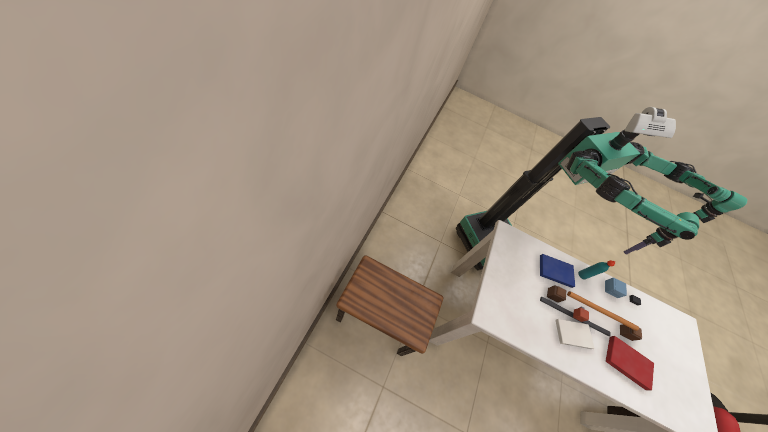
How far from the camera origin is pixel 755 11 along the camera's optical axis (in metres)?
2.275

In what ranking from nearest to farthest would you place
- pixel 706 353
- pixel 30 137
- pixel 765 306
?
1. pixel 30 137
2. pixel 706 353
3. pixel 765 306

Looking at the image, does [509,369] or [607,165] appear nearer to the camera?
[607,165]

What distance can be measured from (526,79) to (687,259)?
260.2 cm

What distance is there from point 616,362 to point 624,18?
3.042 m

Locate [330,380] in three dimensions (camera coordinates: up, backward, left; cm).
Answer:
(-104.4, -178.4, 34.0)

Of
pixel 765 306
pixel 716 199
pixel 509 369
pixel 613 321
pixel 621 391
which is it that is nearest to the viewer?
pixel 716 199

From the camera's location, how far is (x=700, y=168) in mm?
3259

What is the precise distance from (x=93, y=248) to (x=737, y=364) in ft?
13.702

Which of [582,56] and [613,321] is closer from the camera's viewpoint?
[613,321]

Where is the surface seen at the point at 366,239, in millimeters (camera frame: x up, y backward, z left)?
(-196, -2340, 146)

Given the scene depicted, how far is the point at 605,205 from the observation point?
3.148 meters

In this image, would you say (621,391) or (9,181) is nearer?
(9,181)

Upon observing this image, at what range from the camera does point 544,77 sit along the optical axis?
127.82 inches

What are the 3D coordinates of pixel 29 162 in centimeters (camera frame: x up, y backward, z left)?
(3.3, -17.1, 21.6)

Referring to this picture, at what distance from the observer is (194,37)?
0.227 metres

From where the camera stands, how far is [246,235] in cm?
46.4

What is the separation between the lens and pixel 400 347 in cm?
196.6

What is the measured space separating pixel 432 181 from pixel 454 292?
111.3cm

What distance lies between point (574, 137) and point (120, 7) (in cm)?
180.7

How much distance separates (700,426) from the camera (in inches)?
53.56

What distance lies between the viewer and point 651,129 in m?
1.233

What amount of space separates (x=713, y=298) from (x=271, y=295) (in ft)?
13.539
